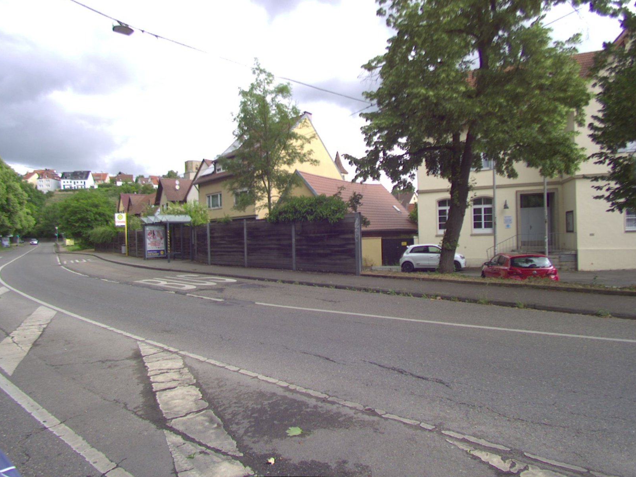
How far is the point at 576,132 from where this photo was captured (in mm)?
12928

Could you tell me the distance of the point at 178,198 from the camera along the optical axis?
55246 millimetres

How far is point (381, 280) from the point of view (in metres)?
11.9

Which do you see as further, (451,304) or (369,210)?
(369,210)

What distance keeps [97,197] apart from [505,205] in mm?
46466

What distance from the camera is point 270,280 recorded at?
43.6 feet

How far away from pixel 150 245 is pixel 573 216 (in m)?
24.5

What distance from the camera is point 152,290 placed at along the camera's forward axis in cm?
1258

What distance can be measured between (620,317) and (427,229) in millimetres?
18244

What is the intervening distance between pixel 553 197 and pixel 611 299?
17.2 meters

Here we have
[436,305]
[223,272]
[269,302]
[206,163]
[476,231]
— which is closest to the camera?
[436,305]

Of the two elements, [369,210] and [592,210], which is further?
[369,210]

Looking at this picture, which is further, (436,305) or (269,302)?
(269,302)

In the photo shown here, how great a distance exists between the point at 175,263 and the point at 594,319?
19.7 m

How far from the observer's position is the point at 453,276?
12.2 m

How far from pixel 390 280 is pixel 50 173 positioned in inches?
1348

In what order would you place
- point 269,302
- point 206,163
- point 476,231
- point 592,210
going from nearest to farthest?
1. point 269,302
2. point 592,210
3. point 476,231
4. point 206,163

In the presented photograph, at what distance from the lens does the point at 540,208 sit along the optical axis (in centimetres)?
2412

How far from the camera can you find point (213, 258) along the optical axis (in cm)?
1918

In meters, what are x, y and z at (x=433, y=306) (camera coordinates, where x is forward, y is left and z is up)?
(8.56, -2.41, -1.39)

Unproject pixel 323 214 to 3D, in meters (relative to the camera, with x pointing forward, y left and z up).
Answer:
(13.92, -0.18, 0.80)

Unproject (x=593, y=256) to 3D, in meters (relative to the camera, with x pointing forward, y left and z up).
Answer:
(20.39, -13.36, -0.85)

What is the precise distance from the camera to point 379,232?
97.6 feet
